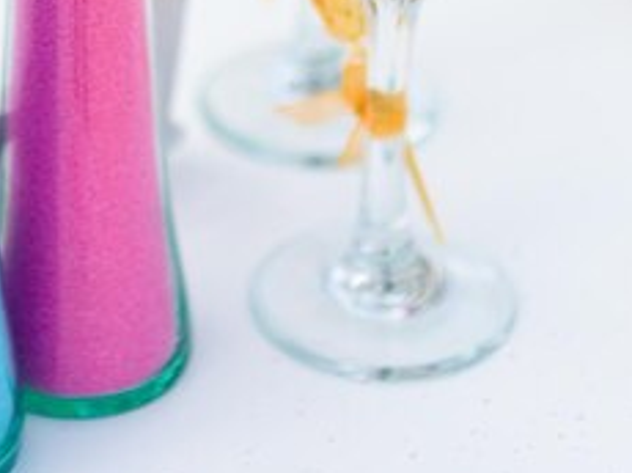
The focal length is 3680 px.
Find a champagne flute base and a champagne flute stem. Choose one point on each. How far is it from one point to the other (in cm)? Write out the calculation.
Champagne flute base: at (380, 317), depth: about 86.2 cm
Champagne flute stem: at (383, 174), depth: about 85.2 cm
Offset in the image plane: about 3.4 cm
Depth offset = 86.2 - 85.2 = 1.0 cm
Total distance = sqrt(offset in the image plane^2 + depth offset^2) = sqrt(3.4^2 + 1.0^2) = 3.5 cm
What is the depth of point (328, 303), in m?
0.867
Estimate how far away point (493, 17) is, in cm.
100.0
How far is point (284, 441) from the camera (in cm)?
82.5
